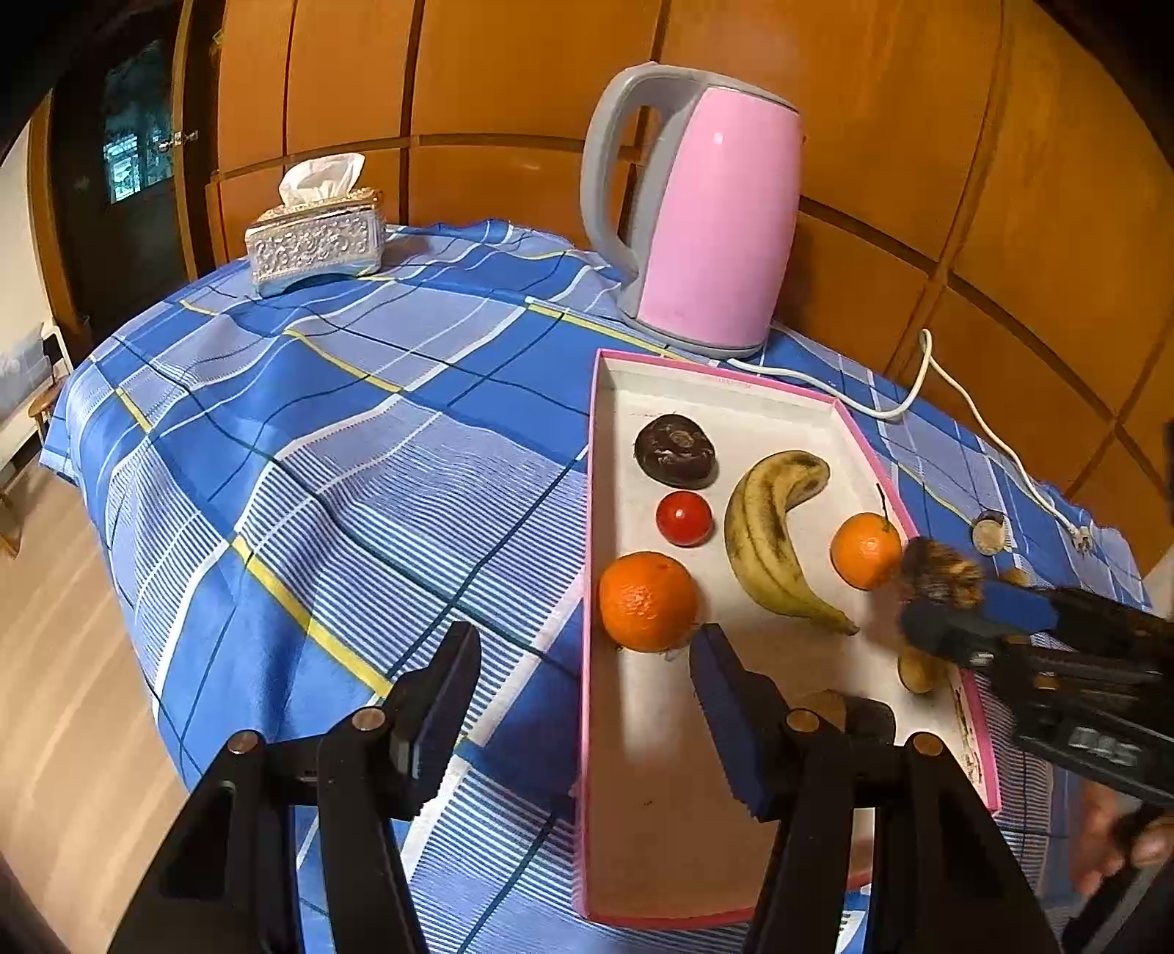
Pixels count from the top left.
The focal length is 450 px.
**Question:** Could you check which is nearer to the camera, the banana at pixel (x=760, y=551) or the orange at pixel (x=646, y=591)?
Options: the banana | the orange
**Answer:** the orange

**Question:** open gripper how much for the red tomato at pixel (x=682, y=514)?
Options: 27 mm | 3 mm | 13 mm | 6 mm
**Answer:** 27 mm

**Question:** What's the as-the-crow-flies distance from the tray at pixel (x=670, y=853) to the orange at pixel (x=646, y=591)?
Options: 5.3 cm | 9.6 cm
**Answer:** 9.6 cm

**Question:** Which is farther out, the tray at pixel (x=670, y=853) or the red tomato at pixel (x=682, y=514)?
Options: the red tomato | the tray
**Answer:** the red tomato

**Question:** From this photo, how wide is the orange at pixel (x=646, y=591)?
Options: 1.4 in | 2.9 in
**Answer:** 1.4 in

